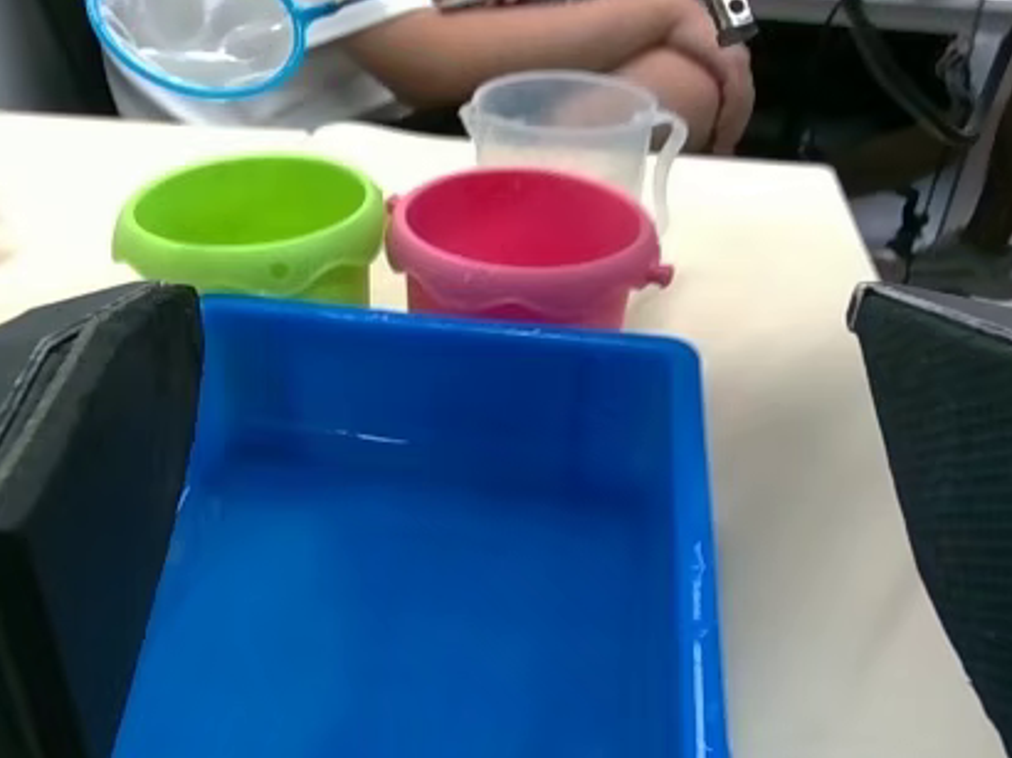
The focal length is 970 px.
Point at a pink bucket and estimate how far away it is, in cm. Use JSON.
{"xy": [507, 245], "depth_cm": 44.9}
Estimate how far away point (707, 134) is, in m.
0.947
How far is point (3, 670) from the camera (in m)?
0.060
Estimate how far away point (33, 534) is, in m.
0.059
